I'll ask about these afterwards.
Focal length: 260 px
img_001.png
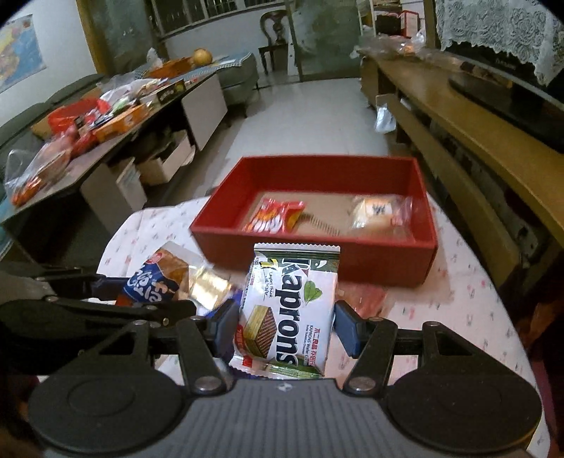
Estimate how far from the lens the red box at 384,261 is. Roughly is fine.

Approx. 0.26 m.

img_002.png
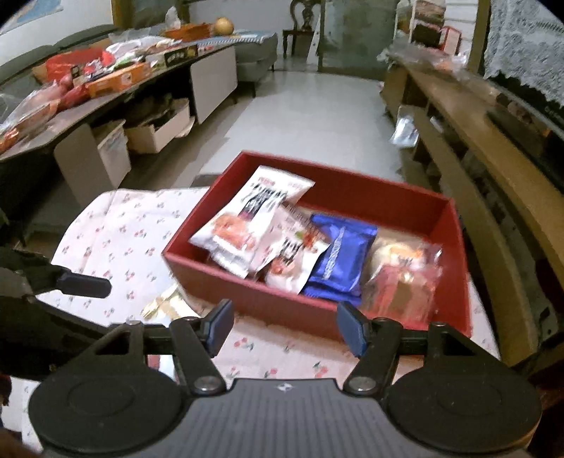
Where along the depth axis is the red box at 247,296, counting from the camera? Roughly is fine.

Approx. 0.22 m.

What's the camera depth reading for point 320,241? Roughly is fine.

Approx. 0.27 m.

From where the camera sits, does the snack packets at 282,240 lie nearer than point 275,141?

Yes.

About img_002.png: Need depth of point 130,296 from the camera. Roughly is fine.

Approx. 0.26 m.

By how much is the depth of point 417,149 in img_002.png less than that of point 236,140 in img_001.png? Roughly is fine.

0.66 m.

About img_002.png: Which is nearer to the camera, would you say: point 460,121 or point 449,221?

Point 449,221.

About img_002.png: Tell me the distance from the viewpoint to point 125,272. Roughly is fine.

Approx. 0.29 m.

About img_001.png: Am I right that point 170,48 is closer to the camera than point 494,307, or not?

No.

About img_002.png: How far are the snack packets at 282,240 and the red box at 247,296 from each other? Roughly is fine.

Approx. 0.07 m.

